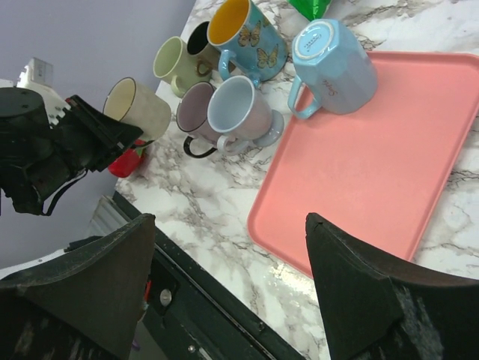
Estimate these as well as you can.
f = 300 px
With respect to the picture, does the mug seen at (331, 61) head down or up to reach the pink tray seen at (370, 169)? Down
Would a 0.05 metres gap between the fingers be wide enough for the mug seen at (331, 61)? No
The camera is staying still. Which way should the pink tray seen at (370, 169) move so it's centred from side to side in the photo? Left
